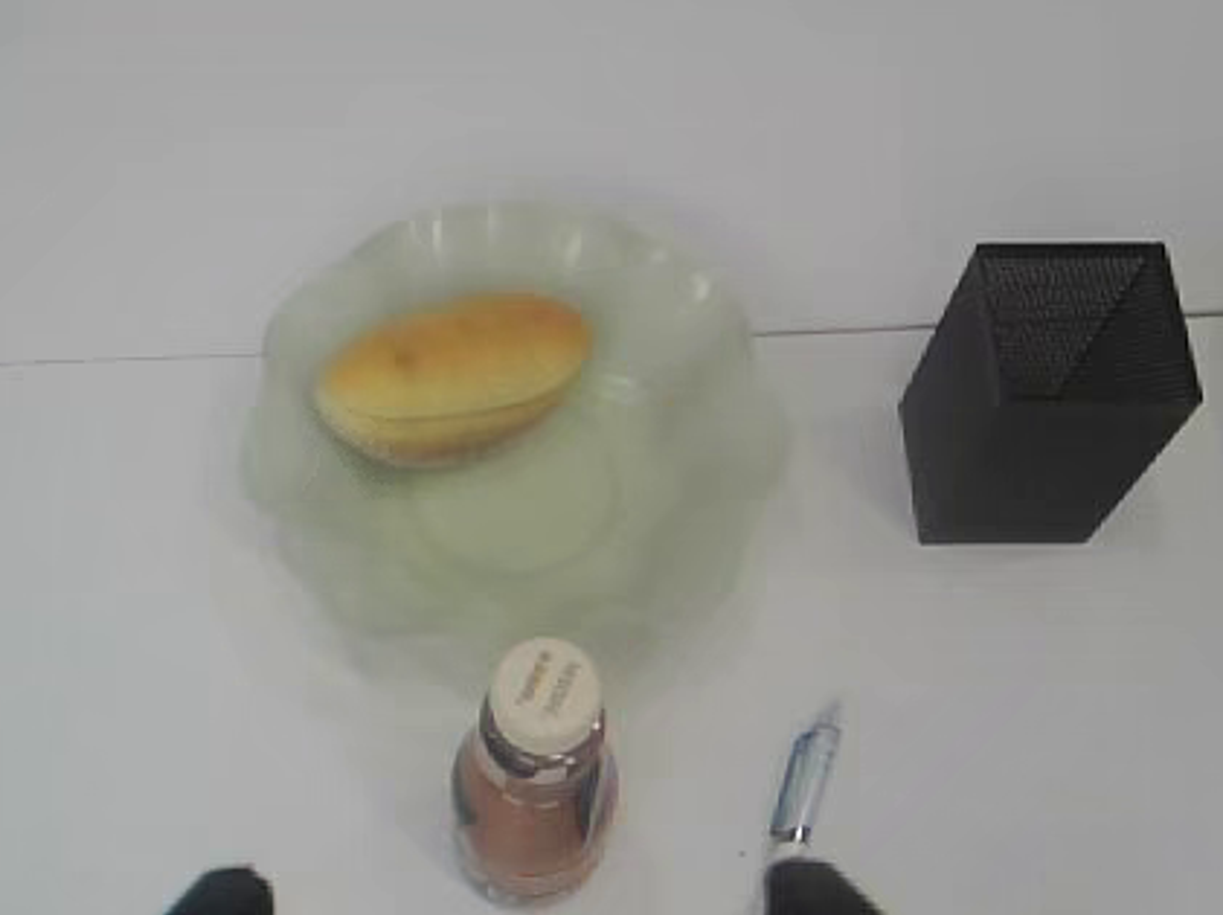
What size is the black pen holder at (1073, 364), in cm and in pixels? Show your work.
True size ≈ 12.3 cm
Opposite edges: (1051, 245), (1051, 541)
Apparent size = 541 − 245 = 296 px
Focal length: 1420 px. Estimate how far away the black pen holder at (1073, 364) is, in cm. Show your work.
Distance from the camera = focal length × true size ÷ apparent size = 1420 × 12.3 ÷ 296 = 59.0 cm
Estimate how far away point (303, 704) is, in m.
0.574
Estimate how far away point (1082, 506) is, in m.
0.576
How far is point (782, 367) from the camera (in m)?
0.640
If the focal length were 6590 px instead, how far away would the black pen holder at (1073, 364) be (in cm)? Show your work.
Distance from the camera = focal length × true size ÷ apparent size = 6590 × 12.3 ÷ 296 = 273.8 cm
